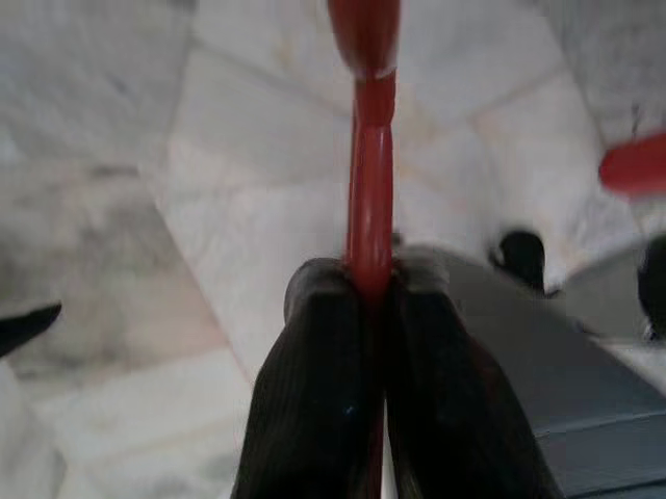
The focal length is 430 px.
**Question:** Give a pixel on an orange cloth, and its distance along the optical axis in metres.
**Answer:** I can't spot any orange cloth.

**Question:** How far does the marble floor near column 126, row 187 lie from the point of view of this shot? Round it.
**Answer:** Around 0.61 m.

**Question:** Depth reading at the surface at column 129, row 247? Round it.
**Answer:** The camera is 0.62 m from the surface at column 129, row 247.

